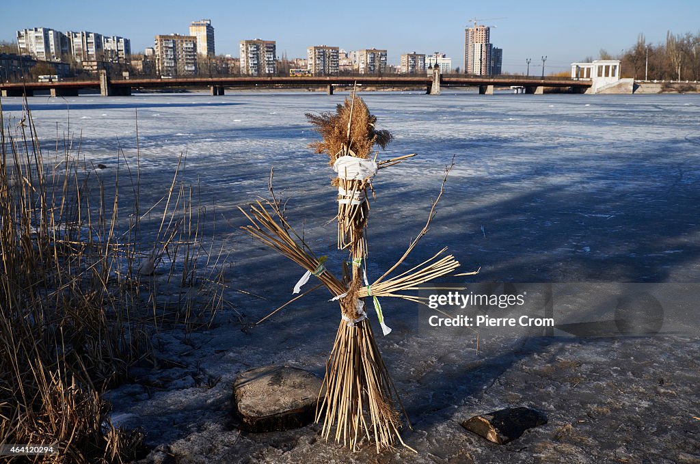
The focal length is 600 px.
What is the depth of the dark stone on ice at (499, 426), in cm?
249.8
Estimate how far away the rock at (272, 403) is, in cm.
254.1
